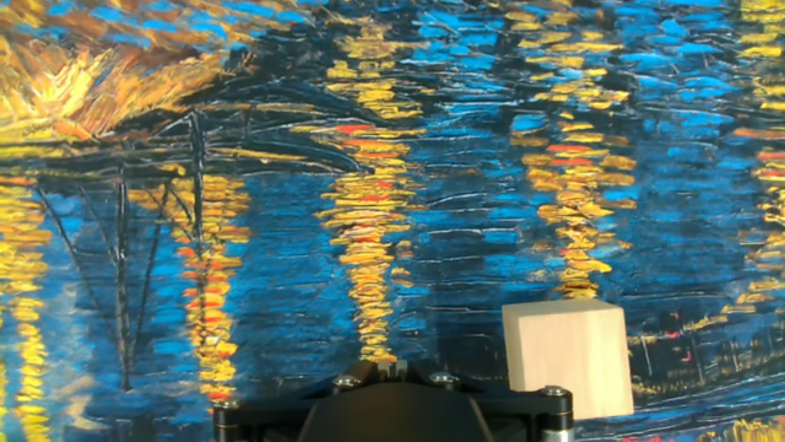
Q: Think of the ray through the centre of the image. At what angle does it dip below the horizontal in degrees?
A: 87°.
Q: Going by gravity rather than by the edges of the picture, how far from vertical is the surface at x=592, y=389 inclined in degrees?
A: 90°.
